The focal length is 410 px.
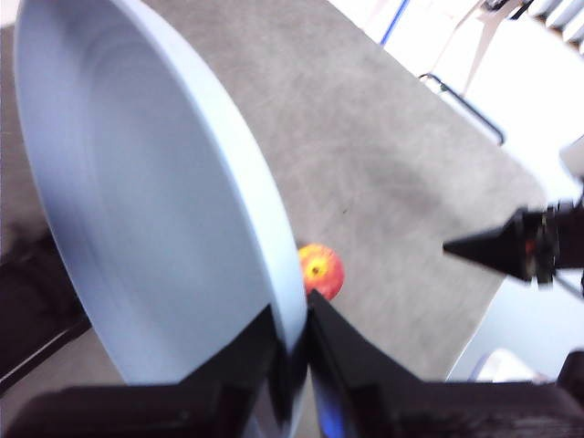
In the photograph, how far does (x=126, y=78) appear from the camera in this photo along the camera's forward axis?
15.6cm

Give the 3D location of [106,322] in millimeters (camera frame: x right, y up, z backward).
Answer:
(-105, -56, -227)

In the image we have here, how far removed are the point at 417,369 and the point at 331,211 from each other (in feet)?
0.79

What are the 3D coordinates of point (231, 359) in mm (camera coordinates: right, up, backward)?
(-14, -30, -88)

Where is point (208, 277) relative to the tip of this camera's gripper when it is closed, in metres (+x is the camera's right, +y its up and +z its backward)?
(-0.039, 0.005, -0.049)

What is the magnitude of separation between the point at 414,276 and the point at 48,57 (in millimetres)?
525

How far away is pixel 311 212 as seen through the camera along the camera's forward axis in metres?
0.60

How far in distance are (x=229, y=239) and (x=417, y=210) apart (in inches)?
21.77

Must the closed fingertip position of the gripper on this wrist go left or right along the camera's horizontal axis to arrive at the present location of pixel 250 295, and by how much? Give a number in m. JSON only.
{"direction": "left", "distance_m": 0.018}

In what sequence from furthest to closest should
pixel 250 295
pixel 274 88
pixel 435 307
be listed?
pixel 274 88
pixel 435 307
pixel 250 295

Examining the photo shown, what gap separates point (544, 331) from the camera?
1567 mm

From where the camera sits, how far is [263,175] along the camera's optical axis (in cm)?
9.9

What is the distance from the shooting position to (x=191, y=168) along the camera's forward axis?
150 millimetres

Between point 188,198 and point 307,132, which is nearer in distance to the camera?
point 188,198

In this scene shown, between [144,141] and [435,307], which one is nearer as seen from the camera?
[144,141]

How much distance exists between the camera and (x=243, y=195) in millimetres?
91

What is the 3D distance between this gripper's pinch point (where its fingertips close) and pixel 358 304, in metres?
0.44

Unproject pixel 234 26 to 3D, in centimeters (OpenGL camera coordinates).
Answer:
(-11.5, 34.3, -73.8)

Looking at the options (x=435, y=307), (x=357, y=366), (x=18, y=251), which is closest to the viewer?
(x=357, y=366)

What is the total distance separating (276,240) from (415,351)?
50.2 cm

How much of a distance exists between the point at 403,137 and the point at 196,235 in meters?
0.62

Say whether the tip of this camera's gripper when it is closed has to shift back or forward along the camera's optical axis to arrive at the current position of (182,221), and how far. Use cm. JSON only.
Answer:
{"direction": "forward", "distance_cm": 4.9}

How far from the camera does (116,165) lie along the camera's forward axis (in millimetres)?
193

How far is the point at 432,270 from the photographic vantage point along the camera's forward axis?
2.009ft

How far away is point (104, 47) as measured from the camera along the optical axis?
0.16 m

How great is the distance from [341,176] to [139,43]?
20.56 inches
